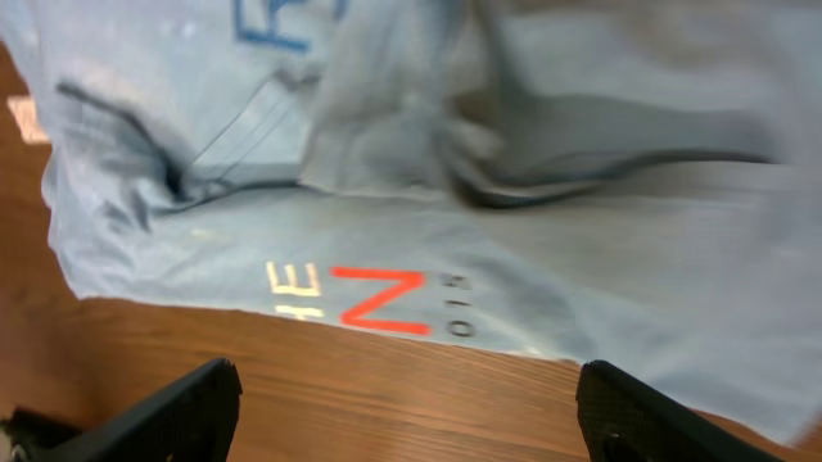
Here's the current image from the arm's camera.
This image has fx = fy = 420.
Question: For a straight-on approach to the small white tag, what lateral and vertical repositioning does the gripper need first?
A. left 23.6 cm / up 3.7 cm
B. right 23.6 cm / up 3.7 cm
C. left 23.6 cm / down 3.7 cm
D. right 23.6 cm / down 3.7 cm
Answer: A. left 23.6 cm / up 3.7 cm

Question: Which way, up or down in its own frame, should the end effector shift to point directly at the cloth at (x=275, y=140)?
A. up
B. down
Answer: A. up

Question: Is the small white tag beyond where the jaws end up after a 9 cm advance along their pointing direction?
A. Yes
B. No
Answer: A. Yes

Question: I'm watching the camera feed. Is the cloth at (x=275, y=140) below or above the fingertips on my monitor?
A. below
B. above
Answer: B. above

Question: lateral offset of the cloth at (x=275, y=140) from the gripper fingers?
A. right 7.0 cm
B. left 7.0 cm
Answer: B. left 7.0 cm

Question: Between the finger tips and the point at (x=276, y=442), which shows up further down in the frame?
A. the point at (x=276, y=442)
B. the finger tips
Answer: A. the point at (x=276, y=442)

